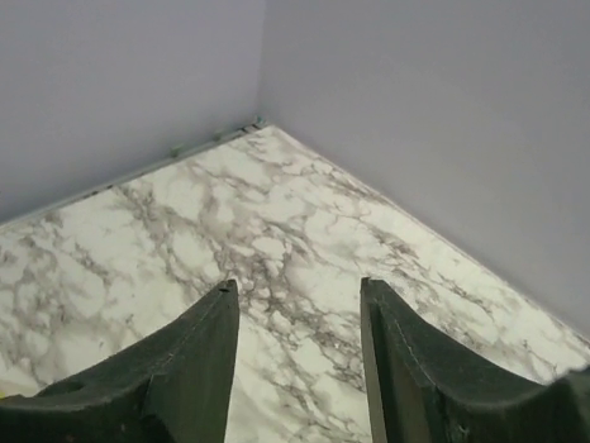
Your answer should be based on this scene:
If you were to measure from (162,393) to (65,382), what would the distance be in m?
0.015

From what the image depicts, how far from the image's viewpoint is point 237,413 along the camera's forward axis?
1.937ft

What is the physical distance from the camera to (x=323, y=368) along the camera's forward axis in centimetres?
64.7

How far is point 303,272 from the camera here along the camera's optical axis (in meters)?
0.766

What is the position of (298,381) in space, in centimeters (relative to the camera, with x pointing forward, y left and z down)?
(62.9, -0.4, 20.3)

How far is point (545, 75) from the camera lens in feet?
2.102

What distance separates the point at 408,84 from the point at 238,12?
1.147ft

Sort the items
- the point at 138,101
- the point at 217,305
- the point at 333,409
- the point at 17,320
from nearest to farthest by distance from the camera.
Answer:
the point at 217,305 < the point at 333,409 < the point at 17,320 < the point at 138,101

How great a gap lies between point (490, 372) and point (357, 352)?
61.7 cm

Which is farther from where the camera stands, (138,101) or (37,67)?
(138,101)

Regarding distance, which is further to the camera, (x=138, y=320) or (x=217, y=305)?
(x=138, y=320)

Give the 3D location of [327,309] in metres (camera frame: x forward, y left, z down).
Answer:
(0.719, -0.047, 0.128)

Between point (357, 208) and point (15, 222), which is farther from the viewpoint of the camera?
point (357, 208)

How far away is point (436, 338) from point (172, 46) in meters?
0.864

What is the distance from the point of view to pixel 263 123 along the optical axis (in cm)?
108.9

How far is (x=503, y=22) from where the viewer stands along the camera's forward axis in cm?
65.3

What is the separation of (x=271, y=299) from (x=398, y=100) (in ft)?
1.292

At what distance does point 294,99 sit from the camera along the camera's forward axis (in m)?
1.012

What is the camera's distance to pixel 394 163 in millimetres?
891

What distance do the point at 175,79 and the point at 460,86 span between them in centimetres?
49.4

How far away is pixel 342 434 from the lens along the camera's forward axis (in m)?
0.584

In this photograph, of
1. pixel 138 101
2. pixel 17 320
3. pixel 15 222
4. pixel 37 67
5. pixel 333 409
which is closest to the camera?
pixel 333 409

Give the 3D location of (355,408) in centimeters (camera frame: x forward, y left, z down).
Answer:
(61.0, -7.5, 23.2)
